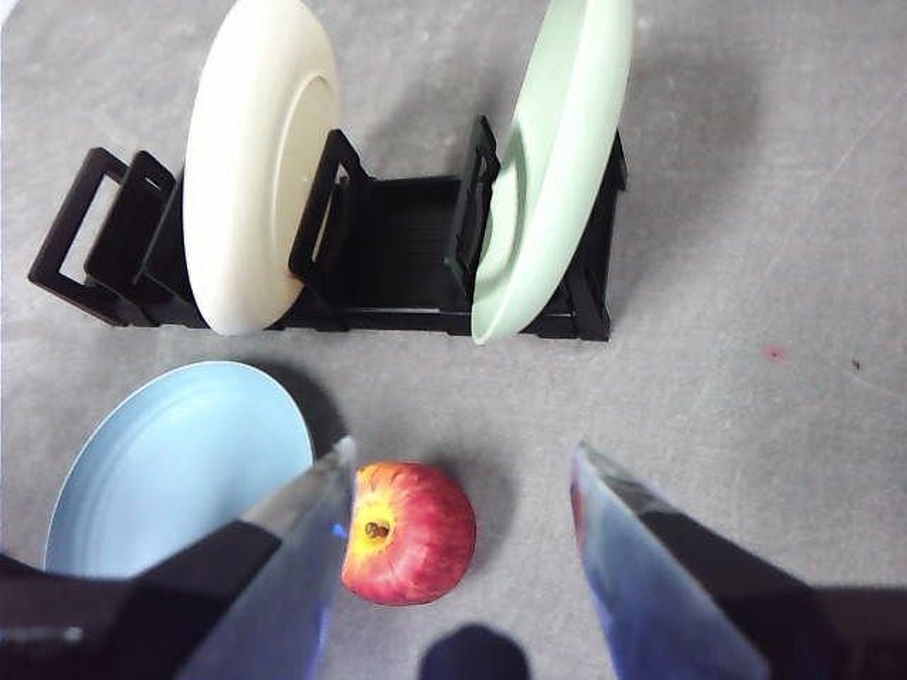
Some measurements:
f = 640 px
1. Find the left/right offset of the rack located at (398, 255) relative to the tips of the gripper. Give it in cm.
left by 5 centimetres
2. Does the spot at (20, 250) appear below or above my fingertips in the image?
above
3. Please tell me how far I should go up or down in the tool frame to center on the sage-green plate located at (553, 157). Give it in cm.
up by 5 centimetres
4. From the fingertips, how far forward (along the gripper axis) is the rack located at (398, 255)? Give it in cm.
32 centimetres
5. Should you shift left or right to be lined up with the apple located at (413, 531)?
left
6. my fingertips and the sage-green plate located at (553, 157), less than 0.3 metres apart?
yes
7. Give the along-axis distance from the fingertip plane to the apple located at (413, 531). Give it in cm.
13 centimetres
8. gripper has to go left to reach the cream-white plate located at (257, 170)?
yes
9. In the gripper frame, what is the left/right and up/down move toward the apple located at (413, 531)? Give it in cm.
left by 2 centimetres, down by 12 centimetres
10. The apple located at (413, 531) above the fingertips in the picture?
no
